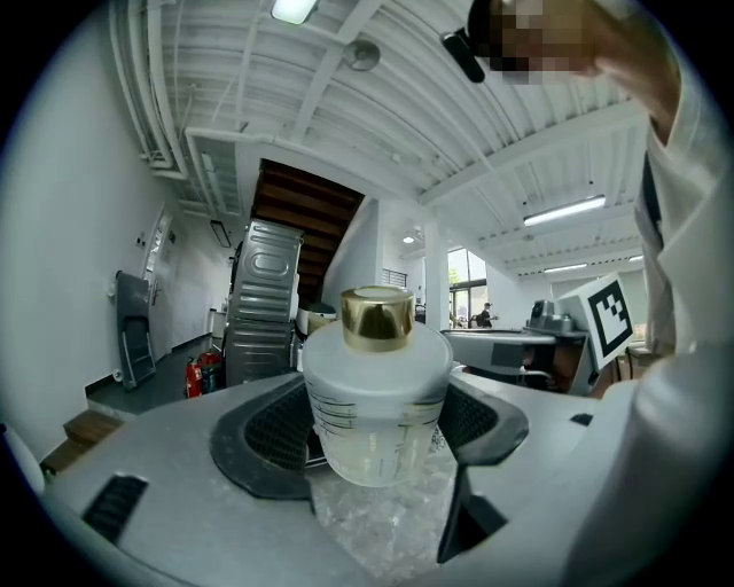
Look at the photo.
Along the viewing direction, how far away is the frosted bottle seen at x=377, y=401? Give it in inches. 2.3
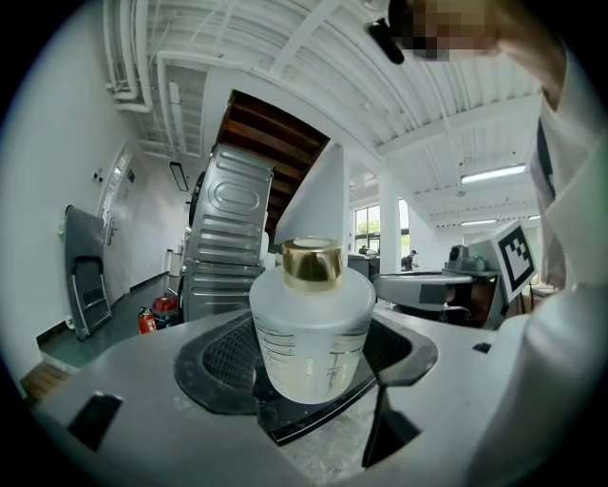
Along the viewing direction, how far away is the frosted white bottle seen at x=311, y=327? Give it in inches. 2.2
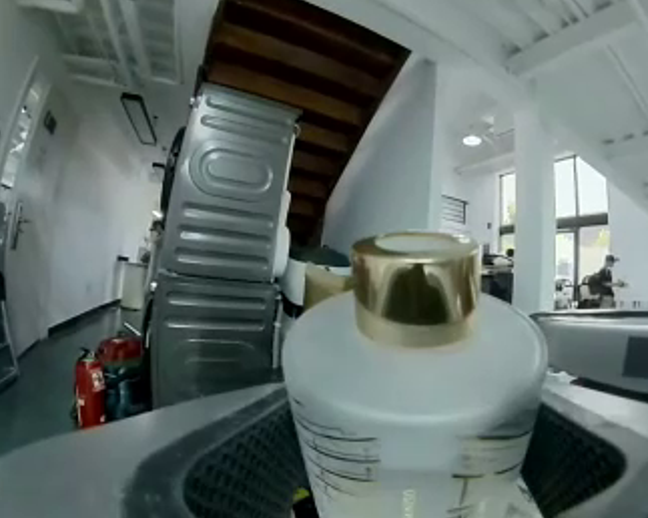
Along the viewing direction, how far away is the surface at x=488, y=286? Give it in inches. 75.5
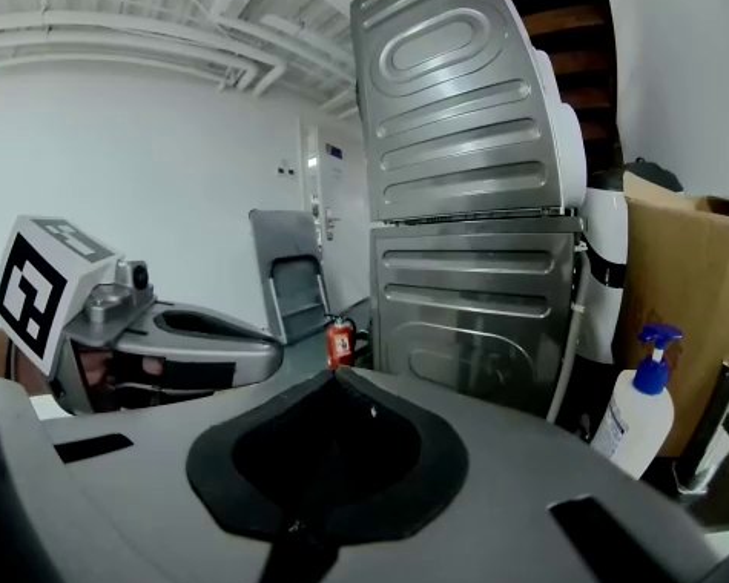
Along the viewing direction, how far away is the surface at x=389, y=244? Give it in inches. 24.5
